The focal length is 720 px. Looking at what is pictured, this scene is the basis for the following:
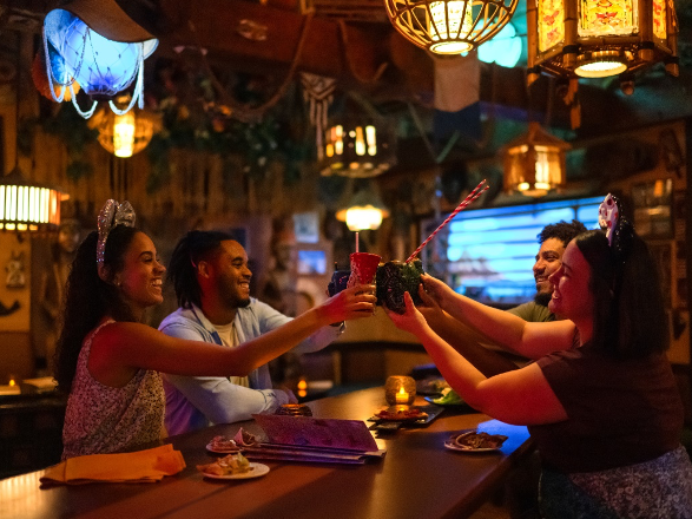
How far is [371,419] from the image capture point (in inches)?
112

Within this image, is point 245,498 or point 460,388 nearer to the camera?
point 245,498

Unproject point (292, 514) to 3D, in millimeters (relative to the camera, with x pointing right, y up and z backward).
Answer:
(-124, -596, -1678)

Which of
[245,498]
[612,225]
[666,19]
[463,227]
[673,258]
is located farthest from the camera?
[463,227]

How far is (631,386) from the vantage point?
2017 millimetres

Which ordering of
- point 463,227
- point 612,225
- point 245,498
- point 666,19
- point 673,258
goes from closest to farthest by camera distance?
point 245,498 → point 612,225 → point 666,19 → point 673,258 → point 463,227

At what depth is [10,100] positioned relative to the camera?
7.20m

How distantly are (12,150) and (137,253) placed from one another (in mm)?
5512

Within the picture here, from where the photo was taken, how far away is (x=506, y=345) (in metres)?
3.15

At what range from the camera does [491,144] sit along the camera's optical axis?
8.15m

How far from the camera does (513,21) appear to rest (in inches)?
273

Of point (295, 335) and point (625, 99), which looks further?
point (625, 99)

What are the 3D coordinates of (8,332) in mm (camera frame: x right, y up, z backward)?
(-3429, -737, -7261)

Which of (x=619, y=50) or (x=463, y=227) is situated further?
(x=463, y=227)

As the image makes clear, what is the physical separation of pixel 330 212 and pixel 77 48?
20.7 feet

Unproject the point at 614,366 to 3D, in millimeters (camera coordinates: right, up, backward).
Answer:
(754, -299, -2032)

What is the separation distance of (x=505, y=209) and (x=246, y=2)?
4.34m

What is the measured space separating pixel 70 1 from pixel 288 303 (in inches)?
252

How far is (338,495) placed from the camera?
5.98 feet

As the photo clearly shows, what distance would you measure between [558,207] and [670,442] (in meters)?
5.46

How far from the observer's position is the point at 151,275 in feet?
8.41

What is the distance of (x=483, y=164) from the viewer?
8.20 m

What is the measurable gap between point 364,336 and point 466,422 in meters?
6.84
